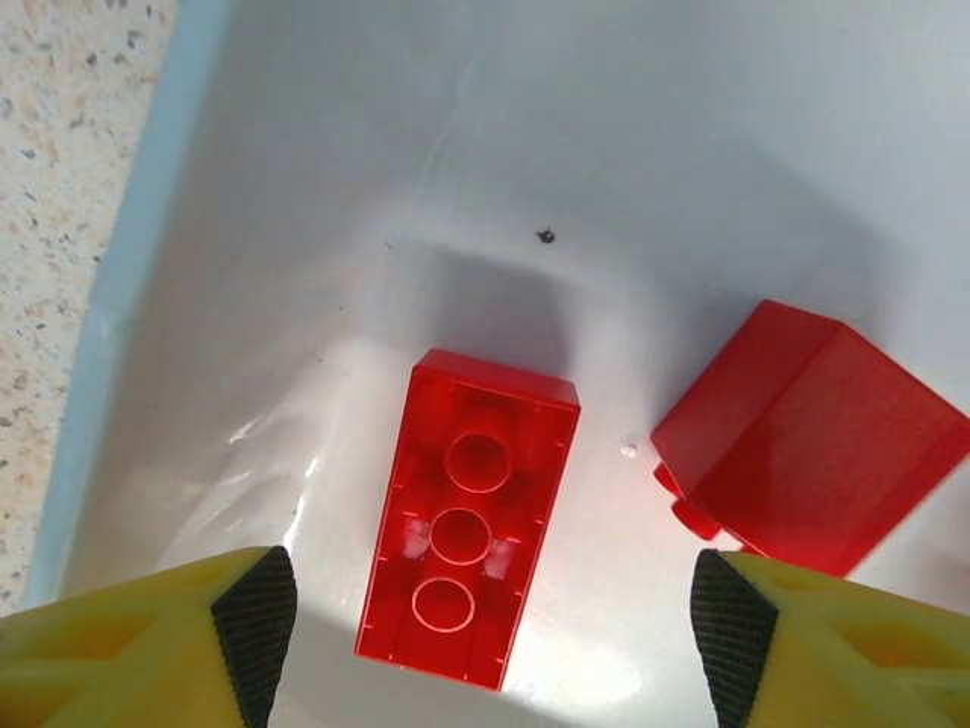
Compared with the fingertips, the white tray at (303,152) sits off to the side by 0.041 m to the left.
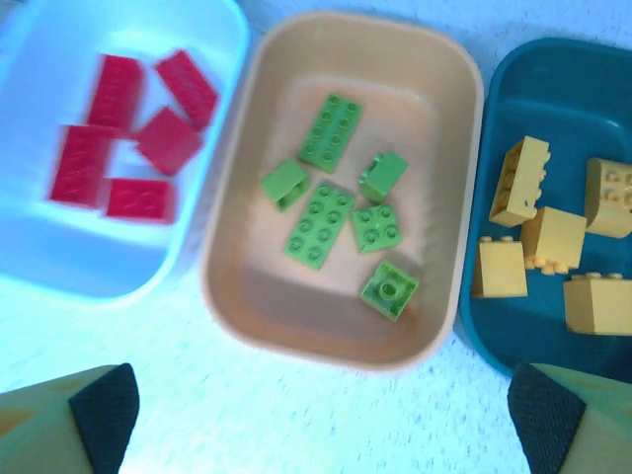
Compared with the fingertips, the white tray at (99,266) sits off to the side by 0.175 m to the left.
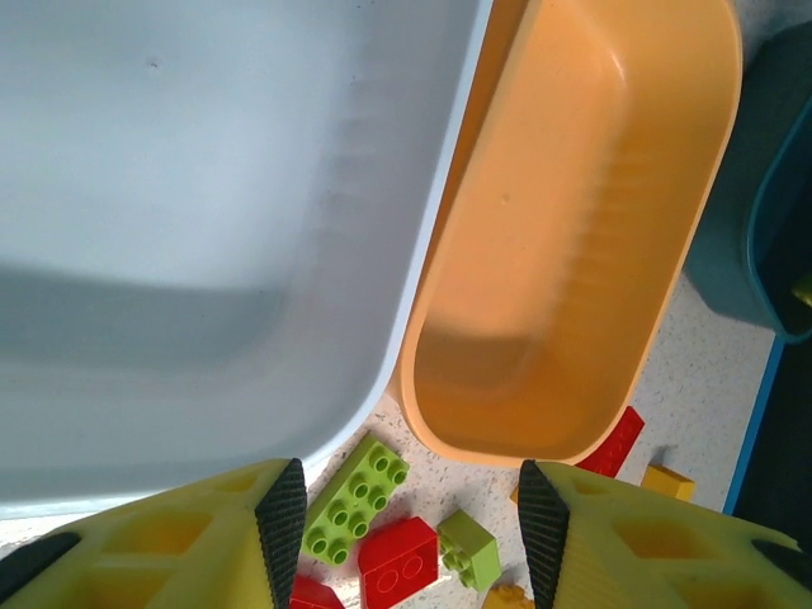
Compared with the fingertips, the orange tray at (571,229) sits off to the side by 0.093 m to the right.
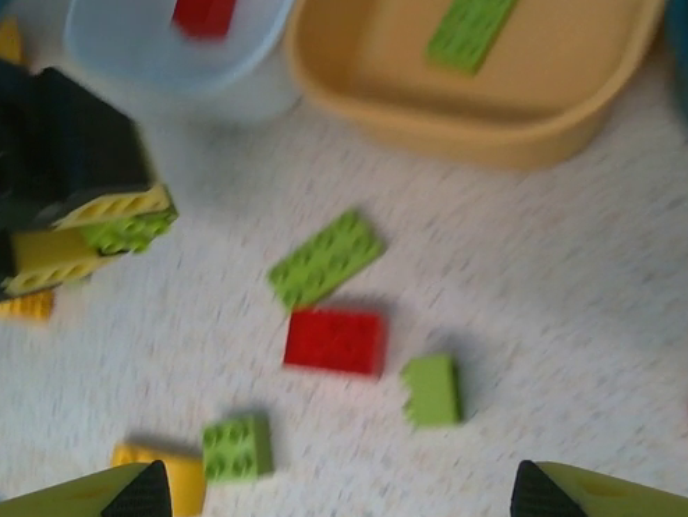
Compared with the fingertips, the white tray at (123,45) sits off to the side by 0.145 m to the left.
